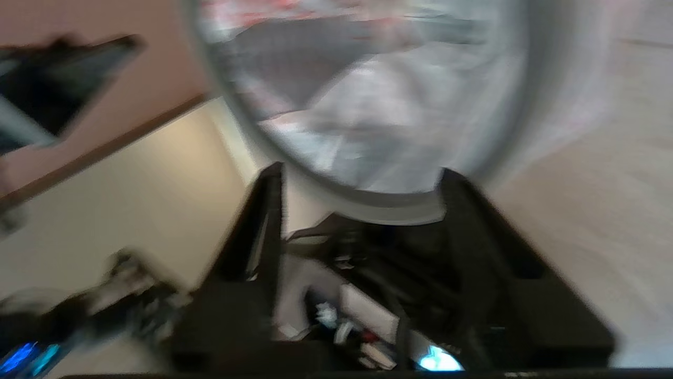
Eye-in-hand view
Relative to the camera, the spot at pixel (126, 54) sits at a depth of 27.1 cm.
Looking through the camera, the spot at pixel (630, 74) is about 33.7 cm away.
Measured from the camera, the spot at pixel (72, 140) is 57.1 cm away.
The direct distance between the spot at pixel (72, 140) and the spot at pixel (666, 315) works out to 96.1 cm.
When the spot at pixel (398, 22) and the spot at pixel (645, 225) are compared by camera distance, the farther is the spot at pixel (645, 225).
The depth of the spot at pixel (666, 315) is 47.3 cm.
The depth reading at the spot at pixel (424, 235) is 53.2 cm.
